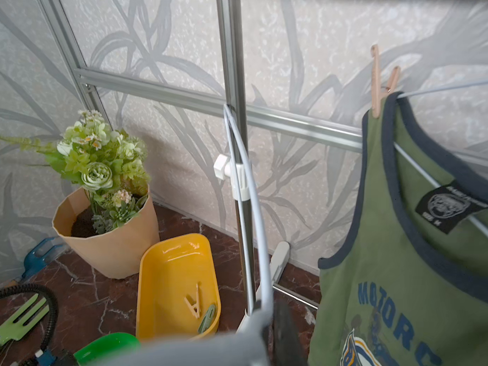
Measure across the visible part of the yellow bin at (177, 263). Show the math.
Real span ≈ 17.5 cm
Edge pixels: (138, 289), (217, 284)
Span in the image = √((217 - 138)² + (289 - 284)²) = 79 px
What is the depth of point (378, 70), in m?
0.288
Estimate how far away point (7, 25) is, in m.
0.506
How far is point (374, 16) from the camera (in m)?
0.320
